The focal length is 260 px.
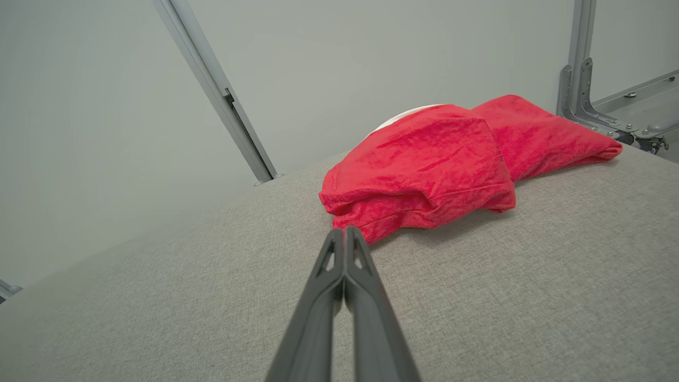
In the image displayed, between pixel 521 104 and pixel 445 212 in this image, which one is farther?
pixel 521 104

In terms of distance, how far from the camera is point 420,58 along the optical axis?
2.315ft

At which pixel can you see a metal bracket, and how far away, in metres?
(580, 90), 0.821 metres

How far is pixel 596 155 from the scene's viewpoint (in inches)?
9.51

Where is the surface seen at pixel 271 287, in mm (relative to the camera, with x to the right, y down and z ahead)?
(-62, 68, 239)

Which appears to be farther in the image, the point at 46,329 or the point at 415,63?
the point at 415,63

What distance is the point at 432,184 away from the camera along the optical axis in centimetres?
20.8

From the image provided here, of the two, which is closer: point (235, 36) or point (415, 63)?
point (235, 36)

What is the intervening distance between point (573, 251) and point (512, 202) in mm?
54

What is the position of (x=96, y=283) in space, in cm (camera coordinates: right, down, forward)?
(-33.8, 9.8, 35.6)

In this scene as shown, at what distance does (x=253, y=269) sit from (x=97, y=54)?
27.94 inches

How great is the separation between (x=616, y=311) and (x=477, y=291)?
0.08 meters

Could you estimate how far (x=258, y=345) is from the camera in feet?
0.65

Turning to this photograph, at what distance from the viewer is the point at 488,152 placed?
0.22 m

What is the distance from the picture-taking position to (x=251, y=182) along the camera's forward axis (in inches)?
32.23

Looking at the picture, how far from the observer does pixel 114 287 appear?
0.33 meters

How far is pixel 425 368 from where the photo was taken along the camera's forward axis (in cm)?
15.6

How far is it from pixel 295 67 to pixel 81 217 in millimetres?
793
